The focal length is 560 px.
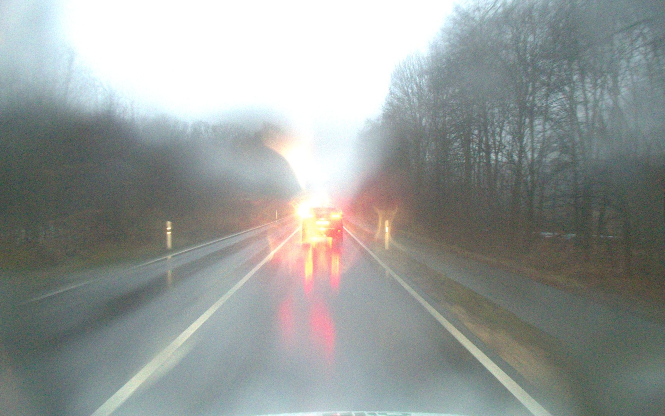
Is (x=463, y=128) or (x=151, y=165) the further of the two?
(x=151, y=165)

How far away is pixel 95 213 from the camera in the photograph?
31.2m

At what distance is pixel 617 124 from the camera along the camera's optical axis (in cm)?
2177

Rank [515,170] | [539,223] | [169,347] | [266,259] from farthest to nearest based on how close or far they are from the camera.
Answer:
[515,170]
[539,223]
[266,259]
[169,347]

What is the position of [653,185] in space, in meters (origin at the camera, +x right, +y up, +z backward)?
(8.81, 0.52, -15.60)

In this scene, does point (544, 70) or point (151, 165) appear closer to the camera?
point (544, 70)

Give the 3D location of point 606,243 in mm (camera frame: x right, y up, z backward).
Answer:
(8556, -1185, -17806)

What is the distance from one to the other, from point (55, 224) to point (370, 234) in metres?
18.7

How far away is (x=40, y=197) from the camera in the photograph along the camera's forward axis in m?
27.8

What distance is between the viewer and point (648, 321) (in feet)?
29.8

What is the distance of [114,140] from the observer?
3213cm

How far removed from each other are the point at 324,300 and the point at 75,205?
19.5 m

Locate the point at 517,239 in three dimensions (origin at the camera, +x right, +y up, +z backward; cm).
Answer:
(1078, -199, -3346)

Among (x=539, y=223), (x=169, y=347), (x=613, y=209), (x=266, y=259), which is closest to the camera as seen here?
(x=169, y=347)

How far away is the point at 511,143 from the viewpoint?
102 ft

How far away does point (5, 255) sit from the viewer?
1923 cm

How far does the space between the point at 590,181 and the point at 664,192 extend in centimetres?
814

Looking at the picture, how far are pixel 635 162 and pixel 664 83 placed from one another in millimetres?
2575

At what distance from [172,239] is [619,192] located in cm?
1559

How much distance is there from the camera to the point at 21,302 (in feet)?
31.8

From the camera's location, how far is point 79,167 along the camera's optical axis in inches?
1209

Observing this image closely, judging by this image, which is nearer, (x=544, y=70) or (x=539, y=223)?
(x=544, y=70)

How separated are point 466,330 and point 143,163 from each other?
32680mm
